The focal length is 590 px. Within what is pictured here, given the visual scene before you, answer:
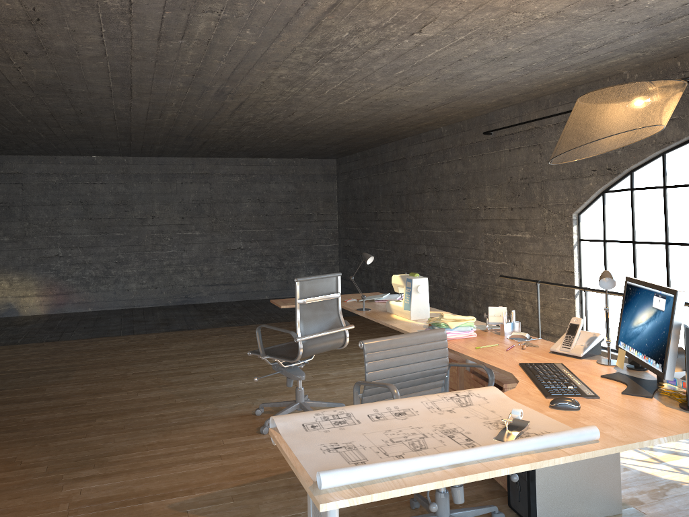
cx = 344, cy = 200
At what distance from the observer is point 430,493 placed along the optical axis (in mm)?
2998

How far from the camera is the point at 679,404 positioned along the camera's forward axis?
200 centimetres

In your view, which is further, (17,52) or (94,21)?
(17,52)

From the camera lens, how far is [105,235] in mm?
10048

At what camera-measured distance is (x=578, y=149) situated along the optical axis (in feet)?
8.32

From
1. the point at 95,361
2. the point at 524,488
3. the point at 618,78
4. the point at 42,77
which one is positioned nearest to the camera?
the point at 524,488

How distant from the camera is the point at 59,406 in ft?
15.0

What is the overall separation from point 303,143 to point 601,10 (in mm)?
6024

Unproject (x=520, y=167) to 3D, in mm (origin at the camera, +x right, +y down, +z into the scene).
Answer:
(1799, -342, 6074)

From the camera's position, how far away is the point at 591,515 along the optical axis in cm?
271

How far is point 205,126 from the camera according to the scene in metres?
7.06

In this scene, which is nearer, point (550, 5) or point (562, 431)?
point (562, 431)

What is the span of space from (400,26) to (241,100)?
96.6 inches

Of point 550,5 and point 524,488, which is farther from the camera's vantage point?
point 550,5

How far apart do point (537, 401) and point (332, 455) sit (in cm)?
84

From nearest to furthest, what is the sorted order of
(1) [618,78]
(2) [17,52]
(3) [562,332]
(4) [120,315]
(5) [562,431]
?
(5) [562,431] → (2) [17,52] → (1) [618,78] → (3) [562,332] → (4) [120,315]

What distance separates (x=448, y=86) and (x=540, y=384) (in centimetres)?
335

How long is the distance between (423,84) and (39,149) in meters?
6.55

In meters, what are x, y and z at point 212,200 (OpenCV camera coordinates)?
(-2.36, 0.00, 10.67)

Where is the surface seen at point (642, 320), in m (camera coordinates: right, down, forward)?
(1.14, 0.46, 2.28)

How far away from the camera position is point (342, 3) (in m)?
3.09

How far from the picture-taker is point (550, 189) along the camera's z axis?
5.64 metres

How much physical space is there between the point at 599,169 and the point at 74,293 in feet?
27.6
